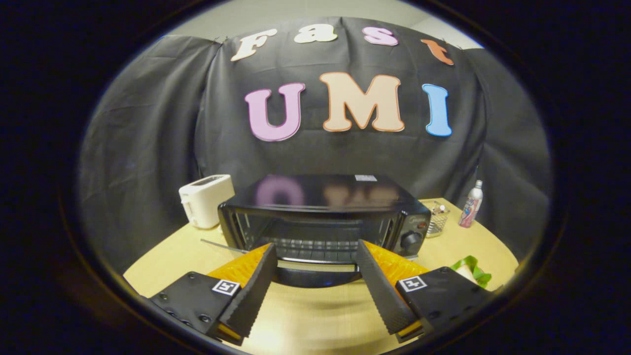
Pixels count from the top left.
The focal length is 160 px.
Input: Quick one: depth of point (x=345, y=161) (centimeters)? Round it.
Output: 68 centimeters
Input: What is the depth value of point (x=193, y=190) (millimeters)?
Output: 341 millimeters
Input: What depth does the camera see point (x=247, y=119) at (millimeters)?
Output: 649 millimeters
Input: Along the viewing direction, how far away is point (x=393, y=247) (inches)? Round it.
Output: 8 inches
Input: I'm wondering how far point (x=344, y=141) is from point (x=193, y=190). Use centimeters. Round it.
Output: 59 centimeters
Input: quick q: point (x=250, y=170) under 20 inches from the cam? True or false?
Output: false
